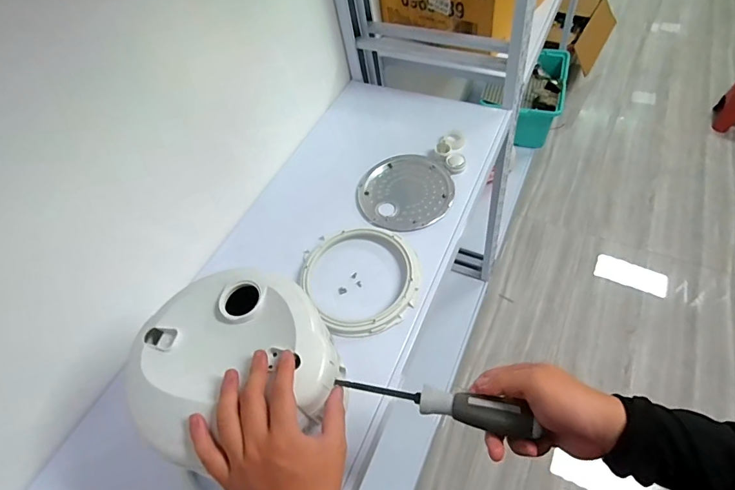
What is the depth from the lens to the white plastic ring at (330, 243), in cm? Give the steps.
Edges: (298, 281), (419, 280)
Actual size across the view: about 20.2 cm
Apparent size = sqrt((419 - 298)^2 + (281 - 280)^2) = 121 px
Focal length: about 420 px
Depth = focal length * actual size / apparent size = 420 * 20.2 / 121 = 70.1 cm
